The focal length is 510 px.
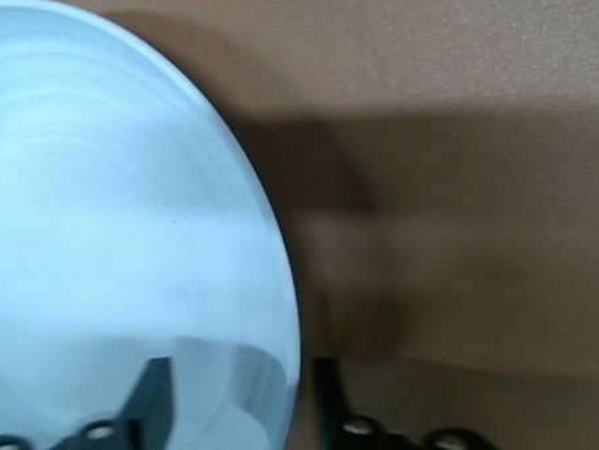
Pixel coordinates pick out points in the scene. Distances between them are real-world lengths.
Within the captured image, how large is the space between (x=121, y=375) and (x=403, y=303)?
0.107 m

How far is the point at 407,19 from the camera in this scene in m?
0.139

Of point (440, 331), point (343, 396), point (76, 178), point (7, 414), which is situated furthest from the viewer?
point (7, 414)

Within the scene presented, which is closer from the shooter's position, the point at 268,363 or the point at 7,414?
the point at 268,363

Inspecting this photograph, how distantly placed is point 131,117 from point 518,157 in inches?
4.68

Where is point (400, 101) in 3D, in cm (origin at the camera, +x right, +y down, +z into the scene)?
(2.9, -3.5, 14.5)

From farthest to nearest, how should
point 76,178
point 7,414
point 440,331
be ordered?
point 7,414, point 76,178, point 440,331

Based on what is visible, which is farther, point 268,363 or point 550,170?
point 268,363

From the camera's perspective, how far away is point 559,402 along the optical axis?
150 mm

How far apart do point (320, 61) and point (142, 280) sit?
0.316 feet

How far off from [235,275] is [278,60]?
6.9 centimetres

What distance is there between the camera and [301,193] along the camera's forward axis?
0.160 meters

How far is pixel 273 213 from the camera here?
0.537ft

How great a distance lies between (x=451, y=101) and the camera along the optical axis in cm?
14.1

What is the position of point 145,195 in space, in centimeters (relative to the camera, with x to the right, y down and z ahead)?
(-5.3, -1.0, 17.2)

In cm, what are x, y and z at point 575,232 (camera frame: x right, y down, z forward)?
(7.3, 0.2, 13.9)

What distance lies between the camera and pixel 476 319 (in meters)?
0.152

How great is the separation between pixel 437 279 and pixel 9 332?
0.550 ft

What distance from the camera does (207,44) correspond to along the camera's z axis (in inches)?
6.22

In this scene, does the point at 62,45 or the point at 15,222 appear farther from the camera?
the point at 15,222

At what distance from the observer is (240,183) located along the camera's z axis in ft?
0.512

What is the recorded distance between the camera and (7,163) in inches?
7.31
